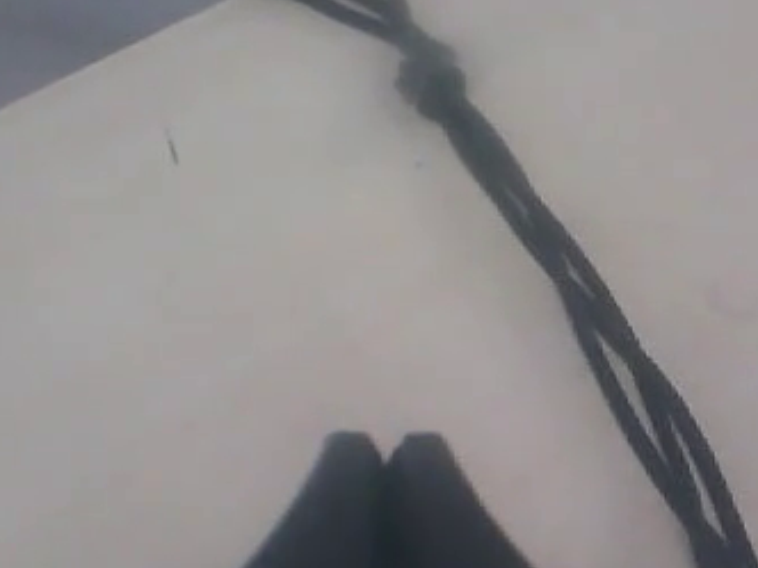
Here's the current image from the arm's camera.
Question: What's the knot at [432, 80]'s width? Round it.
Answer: About 3 cm.

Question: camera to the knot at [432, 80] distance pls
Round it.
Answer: Roughly 52 cm.

